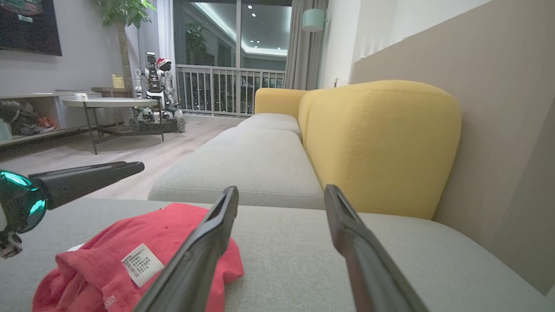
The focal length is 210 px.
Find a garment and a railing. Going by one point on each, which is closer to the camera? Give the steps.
Garment: pixel (89, 284), depth ~ 20.2 cm
Railing: pixel (213, 95), depth ~ 398.2 cm
Comparison: 20.2 < 398.2
Closer: garment
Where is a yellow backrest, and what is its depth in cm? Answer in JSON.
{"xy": [384, 128], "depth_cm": 54.4}
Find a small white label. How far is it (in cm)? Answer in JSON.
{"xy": [141, 262], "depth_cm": 19.9}
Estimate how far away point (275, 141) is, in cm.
117.4
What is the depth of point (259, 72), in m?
3.804
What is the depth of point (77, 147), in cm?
209.0
